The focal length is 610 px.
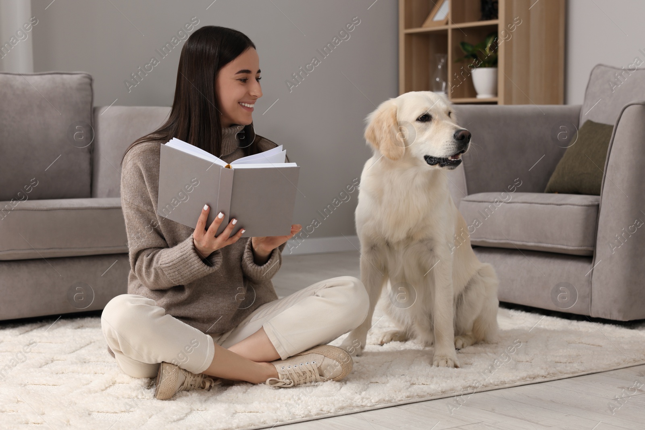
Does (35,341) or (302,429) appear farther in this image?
(35,341)

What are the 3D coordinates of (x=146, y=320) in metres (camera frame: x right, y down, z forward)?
(-0.39, 0.23, 1.34)

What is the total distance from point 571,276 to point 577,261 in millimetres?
59

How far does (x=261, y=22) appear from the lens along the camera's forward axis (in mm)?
4012

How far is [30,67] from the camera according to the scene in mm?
3150

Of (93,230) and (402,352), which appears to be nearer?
(402,352)

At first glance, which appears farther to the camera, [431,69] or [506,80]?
[431,69]

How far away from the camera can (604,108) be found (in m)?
2.80

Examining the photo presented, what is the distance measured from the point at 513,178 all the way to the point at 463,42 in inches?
68.7

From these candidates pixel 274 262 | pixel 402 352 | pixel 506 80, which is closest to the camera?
pixel 274 262

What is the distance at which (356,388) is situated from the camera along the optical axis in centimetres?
149

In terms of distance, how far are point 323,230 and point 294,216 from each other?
0.33 m

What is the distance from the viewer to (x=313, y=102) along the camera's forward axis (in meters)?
4.29

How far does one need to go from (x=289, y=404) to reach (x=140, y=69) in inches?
107

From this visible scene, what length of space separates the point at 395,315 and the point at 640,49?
2.70 meters

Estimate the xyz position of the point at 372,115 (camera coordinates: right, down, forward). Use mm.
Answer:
(152, -299, 1850)

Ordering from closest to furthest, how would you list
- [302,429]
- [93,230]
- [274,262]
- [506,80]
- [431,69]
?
[302,429] < [274,262] < [93,230] < [506,80] < [431,69]

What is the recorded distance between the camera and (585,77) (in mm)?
3977

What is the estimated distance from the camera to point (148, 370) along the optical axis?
4.92 ft

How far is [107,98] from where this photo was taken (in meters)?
3.46

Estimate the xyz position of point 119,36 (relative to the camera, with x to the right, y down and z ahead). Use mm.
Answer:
(-1148, -1010, 3471)

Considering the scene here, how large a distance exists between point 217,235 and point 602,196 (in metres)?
1.49

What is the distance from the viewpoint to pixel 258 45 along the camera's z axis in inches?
157
